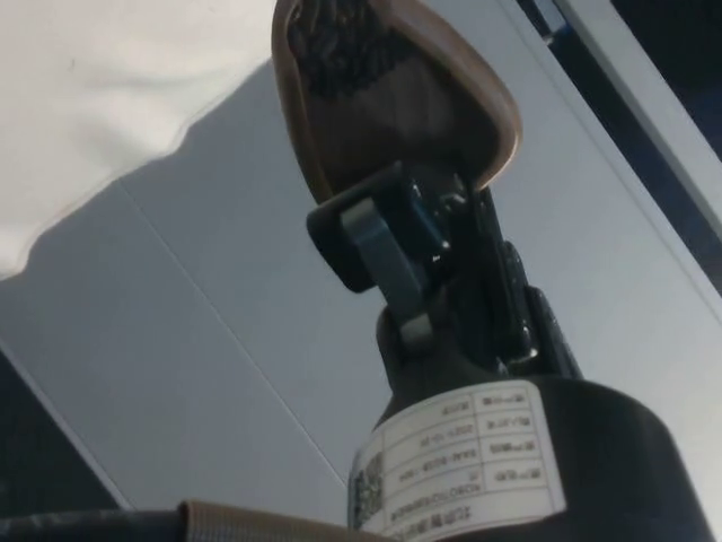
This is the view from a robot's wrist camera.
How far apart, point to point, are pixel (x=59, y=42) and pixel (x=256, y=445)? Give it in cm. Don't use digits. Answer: one hundred thirteen centimetres
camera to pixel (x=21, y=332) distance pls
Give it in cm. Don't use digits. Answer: one hundred forty-nine centimetres
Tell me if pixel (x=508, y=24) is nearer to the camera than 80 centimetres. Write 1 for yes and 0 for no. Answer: 0
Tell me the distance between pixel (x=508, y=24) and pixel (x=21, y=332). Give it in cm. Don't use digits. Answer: one hundred seventeen centimetres
